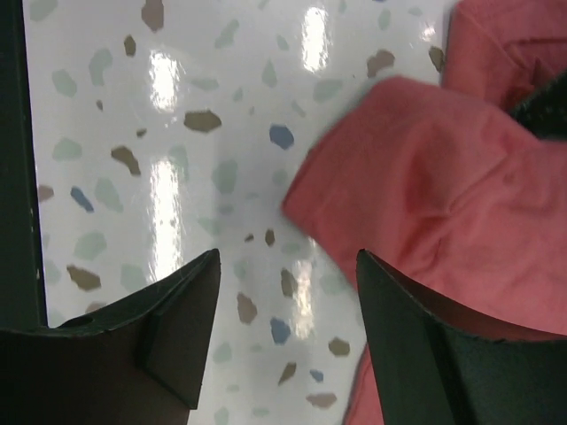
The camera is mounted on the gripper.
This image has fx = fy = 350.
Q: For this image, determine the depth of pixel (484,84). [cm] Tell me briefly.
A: Depth: 21.4 cm.
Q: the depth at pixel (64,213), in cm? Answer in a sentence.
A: The depth is 19.4 cm.
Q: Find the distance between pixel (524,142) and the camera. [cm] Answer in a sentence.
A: I'd say 20.2 cm.
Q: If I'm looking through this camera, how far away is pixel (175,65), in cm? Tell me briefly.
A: About 18.9 cm from the camera.
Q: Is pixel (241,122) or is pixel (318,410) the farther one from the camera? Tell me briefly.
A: pixel (318,410)
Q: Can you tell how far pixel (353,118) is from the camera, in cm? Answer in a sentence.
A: I'd say 20.6 cm.
